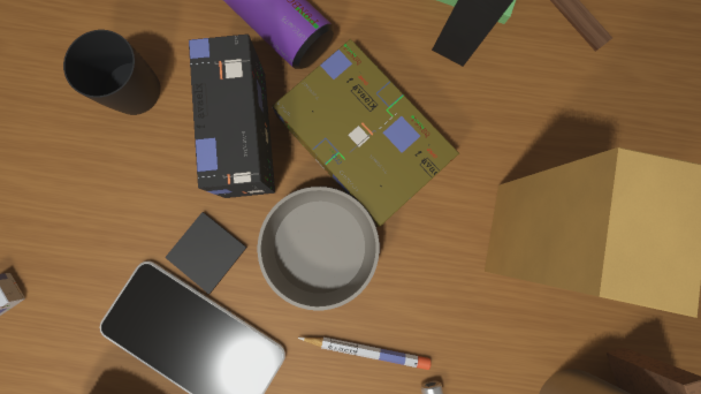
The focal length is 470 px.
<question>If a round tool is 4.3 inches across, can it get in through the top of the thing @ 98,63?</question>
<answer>no</answer>
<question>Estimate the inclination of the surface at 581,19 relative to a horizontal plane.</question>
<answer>about 0 degrees</answer>
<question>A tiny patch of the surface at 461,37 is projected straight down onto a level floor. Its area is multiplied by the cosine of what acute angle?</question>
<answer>about 90 degrees</answer>
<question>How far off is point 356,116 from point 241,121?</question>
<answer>about 4.2 inches</answer>
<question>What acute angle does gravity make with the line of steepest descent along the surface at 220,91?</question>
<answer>about 90 degrees</answer>
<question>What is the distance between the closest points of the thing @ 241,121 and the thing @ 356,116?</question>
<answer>about 0.3 inches</answer>
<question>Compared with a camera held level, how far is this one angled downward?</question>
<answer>about 85 degrees</answer>
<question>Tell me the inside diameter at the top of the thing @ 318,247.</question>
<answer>about 3.8 inches</answer>
